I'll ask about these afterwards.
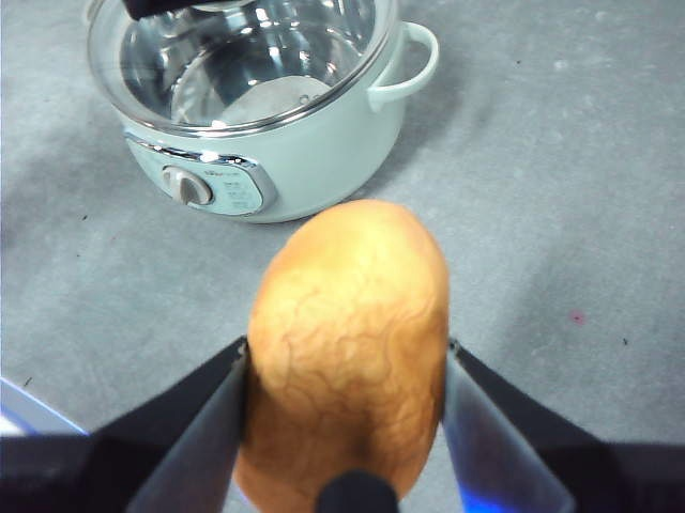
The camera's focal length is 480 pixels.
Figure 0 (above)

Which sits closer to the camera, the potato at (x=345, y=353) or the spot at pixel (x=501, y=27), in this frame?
the potato at (x=345, y=353)
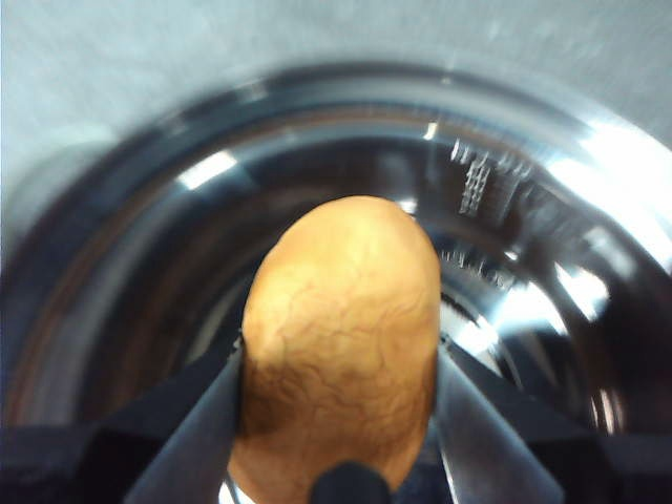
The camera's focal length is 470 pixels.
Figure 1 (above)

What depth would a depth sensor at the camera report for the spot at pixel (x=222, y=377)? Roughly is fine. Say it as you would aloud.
one hundred three millimetres
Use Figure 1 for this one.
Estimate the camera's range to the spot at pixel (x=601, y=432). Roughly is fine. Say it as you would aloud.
one hundred fifty-six millimetres
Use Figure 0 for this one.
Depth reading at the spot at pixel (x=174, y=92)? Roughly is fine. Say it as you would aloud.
four hundred thirty-four millimetres
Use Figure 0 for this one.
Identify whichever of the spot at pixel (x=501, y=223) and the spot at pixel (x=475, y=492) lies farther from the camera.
the spot at pixel (x=501, y=223)
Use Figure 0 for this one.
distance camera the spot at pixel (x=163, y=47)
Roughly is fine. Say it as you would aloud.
four hundred twenty millimetres
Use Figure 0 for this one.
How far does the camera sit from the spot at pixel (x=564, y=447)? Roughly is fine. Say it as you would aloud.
seventy-nine millimetres
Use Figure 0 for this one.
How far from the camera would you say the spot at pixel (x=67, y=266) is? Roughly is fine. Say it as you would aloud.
four hundred forty-six millimetres
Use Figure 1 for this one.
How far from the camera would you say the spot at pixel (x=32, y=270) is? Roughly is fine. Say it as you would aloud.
one hundred fifty-seven millimetres
